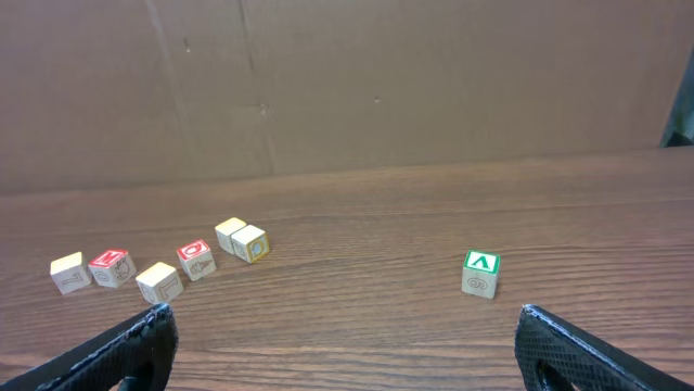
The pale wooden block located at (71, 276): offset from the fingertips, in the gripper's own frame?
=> Left 31.1cm / down 17.7cm / forward 24.6cm
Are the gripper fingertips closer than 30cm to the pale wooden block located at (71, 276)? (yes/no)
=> No
